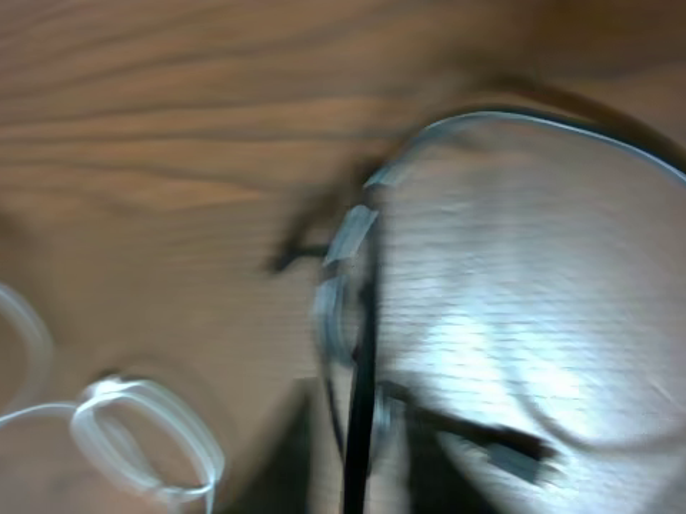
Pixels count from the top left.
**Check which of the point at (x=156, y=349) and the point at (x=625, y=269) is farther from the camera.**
point at (x=156, y=349)

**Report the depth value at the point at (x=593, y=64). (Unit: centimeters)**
13.0

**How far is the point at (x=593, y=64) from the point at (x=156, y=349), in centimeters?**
24.0

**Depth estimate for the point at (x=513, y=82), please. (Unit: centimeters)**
14.0

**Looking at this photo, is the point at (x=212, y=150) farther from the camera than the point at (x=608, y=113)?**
Yes.

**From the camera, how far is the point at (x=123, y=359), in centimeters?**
27.2

